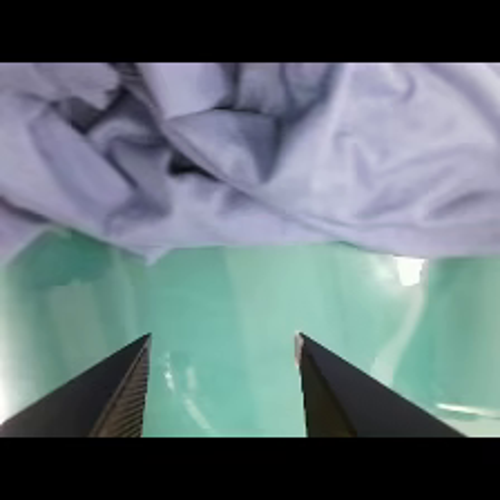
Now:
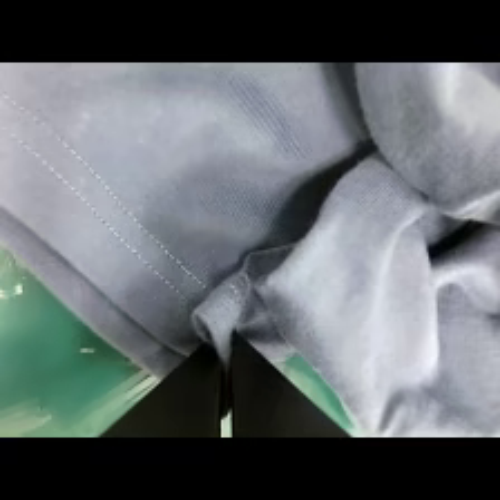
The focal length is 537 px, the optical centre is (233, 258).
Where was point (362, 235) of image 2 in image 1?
[15, 130]
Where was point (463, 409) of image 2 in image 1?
[146, 204]
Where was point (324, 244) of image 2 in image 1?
out of view
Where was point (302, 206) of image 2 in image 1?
out of view
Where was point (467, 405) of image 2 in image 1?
[148, 200]
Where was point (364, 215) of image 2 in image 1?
[11, 119]
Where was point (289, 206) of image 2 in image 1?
out of view
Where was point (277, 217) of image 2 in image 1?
out of view
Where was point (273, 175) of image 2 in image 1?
out of view
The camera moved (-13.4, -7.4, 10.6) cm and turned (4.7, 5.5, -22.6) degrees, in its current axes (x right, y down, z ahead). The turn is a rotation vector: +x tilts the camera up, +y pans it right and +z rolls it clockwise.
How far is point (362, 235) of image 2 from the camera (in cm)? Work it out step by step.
Match in image 1: (15, 130)
Lens distortion: small
With the camera's turn undone = (15, 130) rotated by (-4.7, -5.5, 22.6) degrees = (19, 86)
Parallax in x = 19 - 362 = -343 px
Pixels from centre = 19 - 233 = -214 px
Depth = (focal length * move right - pixels from centre * move ahead) / parallax = (537 * (-13.4) - (-214) * 10.6) / (-343) = (-7195.8 - (-2268.4)) / (-343) = -4927.4 / (-343) = 14.4 cm
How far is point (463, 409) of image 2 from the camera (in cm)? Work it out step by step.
Match in image 1: (146, 204)
Lens distortion: small
With the camera's turn undone = (146, 204) rotated by (-4.7, -5.5, 22.6) degrees = (114, 207)
Parallax in x = 114 - 463 = -349 px
Pixels from centre = 114 - 233 = -119 px
Depth = (focal length * move right - pixels from centre * move ahead) / parallax = (537 * (-13.4) - (-119) * 10.6) / (-349) = (-7195.8 - (-1261.4)) / (-349) = -5934.4 / (-349) = 17.0 cm
